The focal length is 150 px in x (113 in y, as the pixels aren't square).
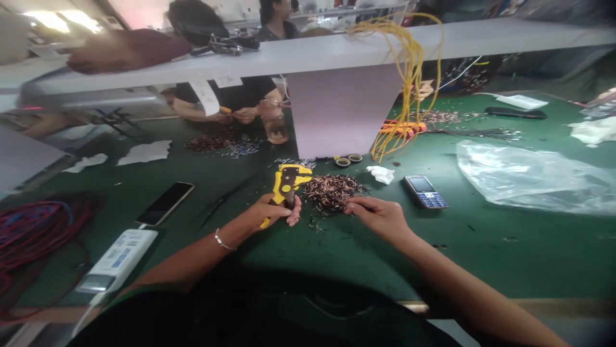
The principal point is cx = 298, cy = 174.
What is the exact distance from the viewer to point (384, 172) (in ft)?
1.465

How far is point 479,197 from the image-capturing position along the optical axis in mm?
391

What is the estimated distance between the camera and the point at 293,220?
308 millimetres

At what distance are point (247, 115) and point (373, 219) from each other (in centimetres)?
68.7

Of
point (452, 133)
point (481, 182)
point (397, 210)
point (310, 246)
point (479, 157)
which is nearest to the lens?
point (397, 210)

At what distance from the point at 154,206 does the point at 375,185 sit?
65.6 cm

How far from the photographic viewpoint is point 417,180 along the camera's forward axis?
422mm

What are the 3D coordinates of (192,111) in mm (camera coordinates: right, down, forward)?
(-525, -416, 755)

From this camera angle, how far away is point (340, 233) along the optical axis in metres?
0.353

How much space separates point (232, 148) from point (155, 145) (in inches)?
14.84

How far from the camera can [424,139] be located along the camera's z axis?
1.835 ft

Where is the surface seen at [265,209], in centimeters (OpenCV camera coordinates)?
(-6.0, 8.3, 27.7)

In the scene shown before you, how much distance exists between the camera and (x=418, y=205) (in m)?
0.388

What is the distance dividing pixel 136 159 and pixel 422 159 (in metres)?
1.055

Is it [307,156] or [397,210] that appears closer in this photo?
[397,210]

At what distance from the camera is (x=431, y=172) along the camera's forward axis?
464 mm

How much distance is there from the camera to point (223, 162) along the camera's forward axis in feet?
1.835

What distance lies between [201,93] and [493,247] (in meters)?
0.656

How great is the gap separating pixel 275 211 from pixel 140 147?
0.793 metres

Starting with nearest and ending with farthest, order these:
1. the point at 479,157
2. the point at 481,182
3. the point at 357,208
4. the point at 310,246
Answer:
the point at 357,208, the point at 310,246, the point at 481,182, the point at 479,157

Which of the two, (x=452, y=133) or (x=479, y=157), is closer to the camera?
(x=479, y=157)

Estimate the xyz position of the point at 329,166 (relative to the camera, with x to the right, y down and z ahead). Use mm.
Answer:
(100, -40, 503)

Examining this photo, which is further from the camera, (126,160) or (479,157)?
(126,160)
